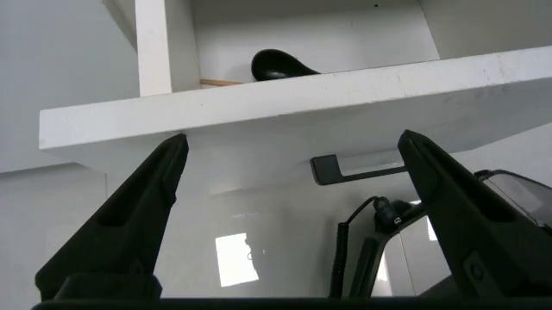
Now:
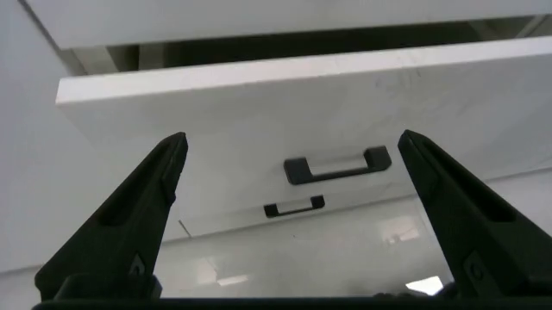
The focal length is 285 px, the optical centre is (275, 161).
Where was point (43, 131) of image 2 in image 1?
[44, 21]
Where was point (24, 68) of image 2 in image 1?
out of view
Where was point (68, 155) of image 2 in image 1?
[75, 52]
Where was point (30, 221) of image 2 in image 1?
hidden
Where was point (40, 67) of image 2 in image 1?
out of view
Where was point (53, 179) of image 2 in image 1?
[65, 79]
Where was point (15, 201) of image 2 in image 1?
[34, 102]
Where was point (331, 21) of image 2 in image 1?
out of view
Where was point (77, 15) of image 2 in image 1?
out of view
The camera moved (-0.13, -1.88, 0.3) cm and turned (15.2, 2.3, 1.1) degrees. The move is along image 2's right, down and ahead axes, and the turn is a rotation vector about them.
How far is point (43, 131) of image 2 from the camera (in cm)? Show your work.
In image 1: (44, 21)
Lens distortion: small
Corrected for the turn = (44, 21) rotated by (-15.2, -2.3, -1.1) degrees = (44, 107)
Disparity in y = 107 − 131 = -24 px
Pixels from centre = 107 − 161 = -54 px
Depth = (focal length × move down − pixels from centre × move ahead) / disparity = (285 × (-1.88) − (-54) × 0.3) / (-24) = (-535.8 − (-16.2)) / (-24) = -519.6 / (-24) = 21.7 cm
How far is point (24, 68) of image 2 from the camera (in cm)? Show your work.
In image 1: out of view, so can't triangulate
Depth ≈ 17.3 cm
